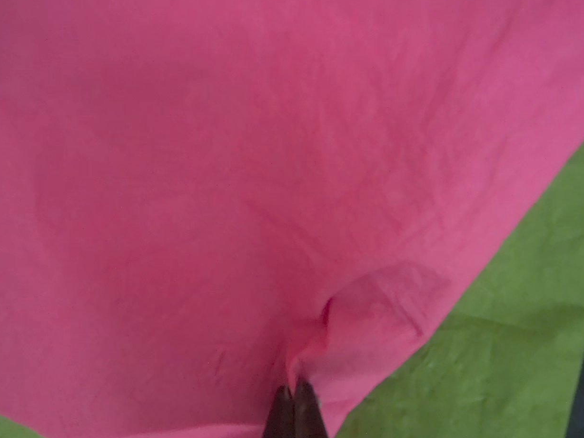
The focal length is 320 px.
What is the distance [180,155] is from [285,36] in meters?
0.04

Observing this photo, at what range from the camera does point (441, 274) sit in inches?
3.46

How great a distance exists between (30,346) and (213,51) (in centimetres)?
9.1

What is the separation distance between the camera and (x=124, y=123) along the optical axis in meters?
0.08

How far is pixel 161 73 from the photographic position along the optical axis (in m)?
0.08

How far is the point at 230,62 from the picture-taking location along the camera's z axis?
0.08 metres

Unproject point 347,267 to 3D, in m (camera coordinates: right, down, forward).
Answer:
(0.015, 0.012, 0.088)

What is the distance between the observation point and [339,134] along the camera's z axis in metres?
0.08

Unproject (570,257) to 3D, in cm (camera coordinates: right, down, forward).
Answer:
(7.6, 1.0, 8.7)

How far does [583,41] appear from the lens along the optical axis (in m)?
0.08

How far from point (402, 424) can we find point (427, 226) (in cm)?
5.6

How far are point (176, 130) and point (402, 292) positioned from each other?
0.240ft

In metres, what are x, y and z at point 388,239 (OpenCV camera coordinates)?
(0.026, 0.005, 0.086)

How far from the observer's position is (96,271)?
0.291ft

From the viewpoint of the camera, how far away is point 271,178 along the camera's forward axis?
0.283ft

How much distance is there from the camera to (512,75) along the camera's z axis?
78 millimetres

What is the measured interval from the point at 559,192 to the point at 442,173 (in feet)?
0.11

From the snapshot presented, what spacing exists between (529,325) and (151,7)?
5.01 inches
